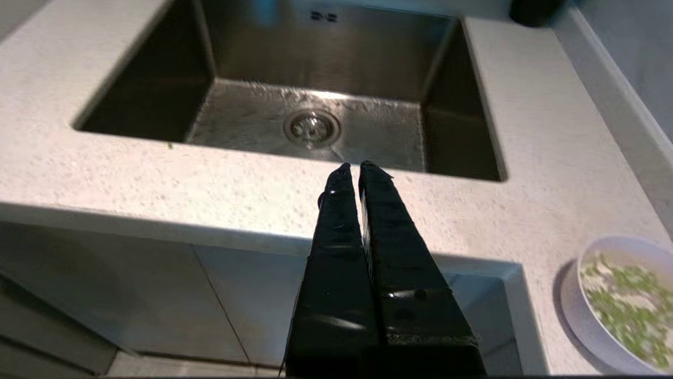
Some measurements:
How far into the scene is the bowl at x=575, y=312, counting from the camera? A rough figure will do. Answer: 29 centimeters
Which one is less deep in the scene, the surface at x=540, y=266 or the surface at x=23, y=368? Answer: the surface at x=540, y=266
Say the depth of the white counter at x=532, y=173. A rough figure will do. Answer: 41 centimeters
